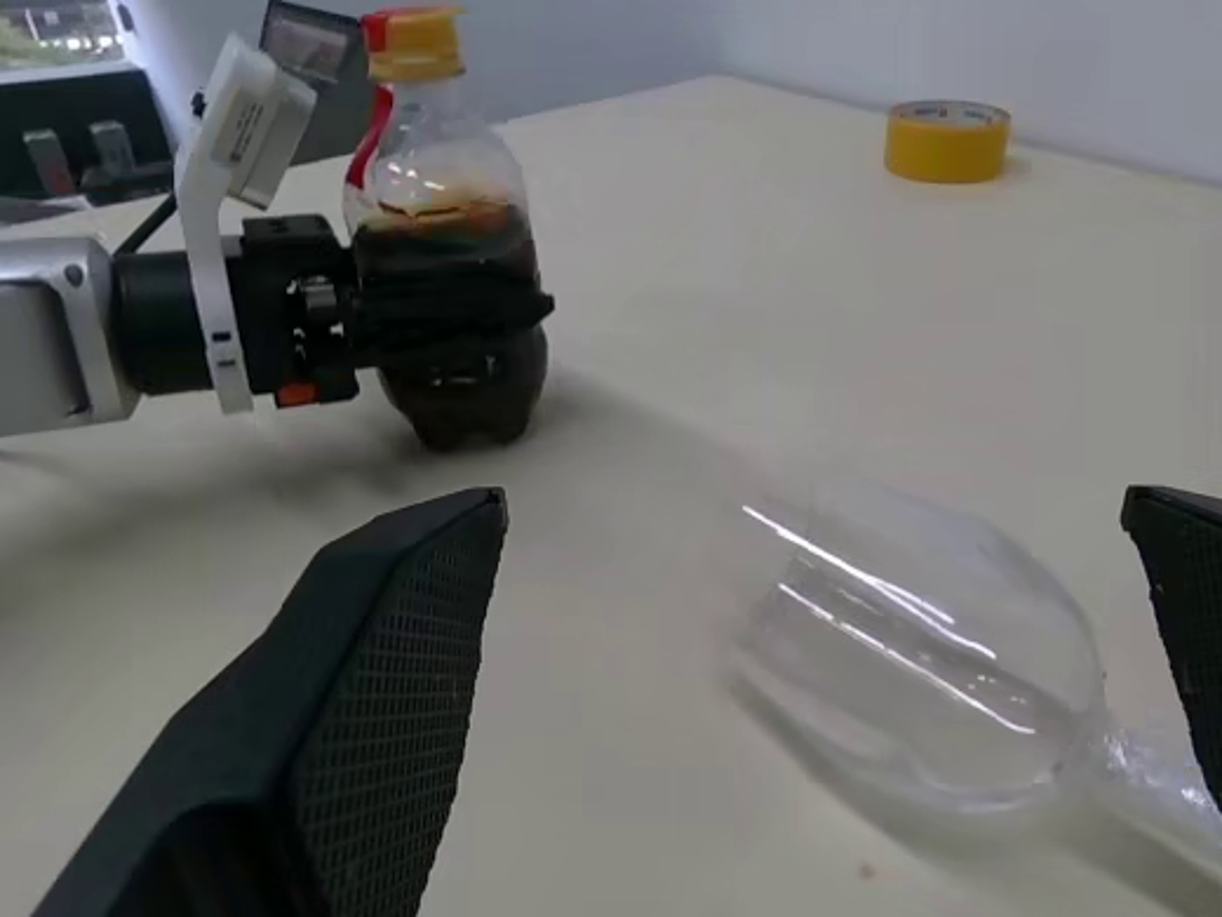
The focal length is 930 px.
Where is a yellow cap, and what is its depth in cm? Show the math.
Position in the image: (412, 41)
Opposite edges: (370, 46), (459, 42)
Apparent size = √((459 − 370)² + (46 − 42)²) = 89 px
True size ≈ 2.9 cm
Distance from the camera = focal length × true size / apparent size = 930 × 2.9 / 89 = 30.3 cm
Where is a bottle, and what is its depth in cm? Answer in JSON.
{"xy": [433, 198], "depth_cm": 32.4}
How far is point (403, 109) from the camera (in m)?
0.317
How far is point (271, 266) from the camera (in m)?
0.309
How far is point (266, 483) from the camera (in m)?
0.362
